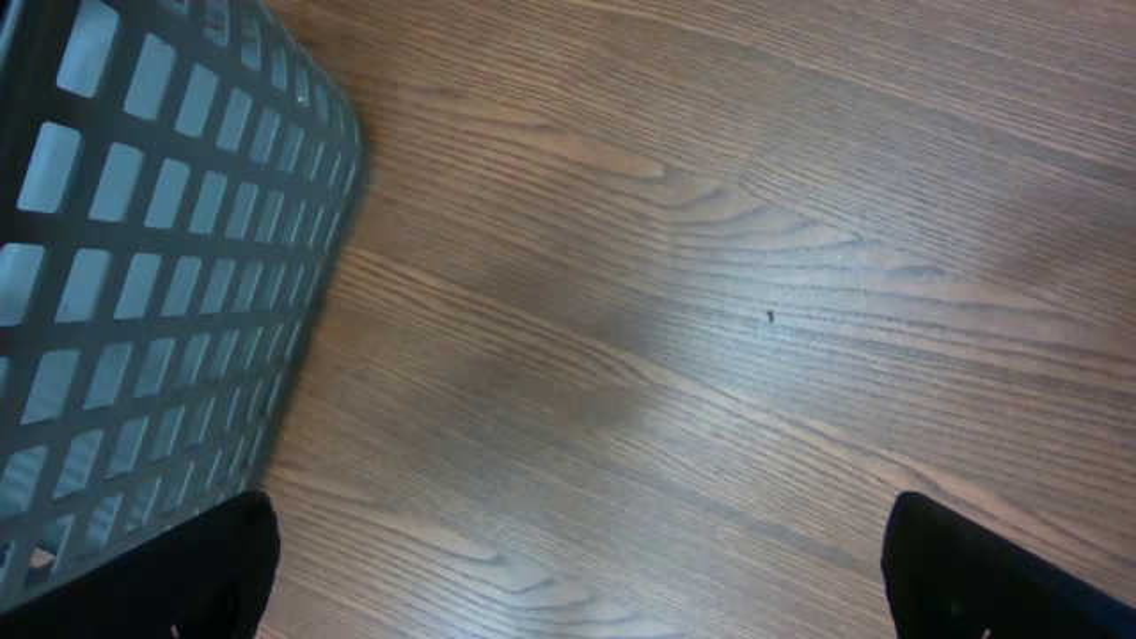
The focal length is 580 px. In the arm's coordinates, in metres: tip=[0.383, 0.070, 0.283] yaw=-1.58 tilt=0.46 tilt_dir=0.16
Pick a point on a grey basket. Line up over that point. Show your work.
Grey basket: at (183, 153)
Where the gripper would land: (605, 369)
Gap right in the picture: about -0.158 m
Gap up in the picture: about 0.097 m
Picture right, in the arm's axes = (cos(yaw), sin(yaw)) = (cos(-1.58), sin(-1.58)) = (-0.009, -1.000)
Picture up, in the arm's axes = (-sin(yaw), cos(yaw)) = (1.000, -0.009)
Move = gap right * picture right + gap up * picture up = -0.158 * (-0.009, -1.000) + 0.097 * (1.000, -0.009) = (0.098, 0.157) m
New position = tip + move = (0.383, 0.070) + (0.098, 0.157) = (0.481, 0.227) m
Distance to move = sqrt(0.098^2 + 0.157^2) = 0.185 m
Lined up to begin with (within 0.02 m)? 0.185 >= 0.02, so no
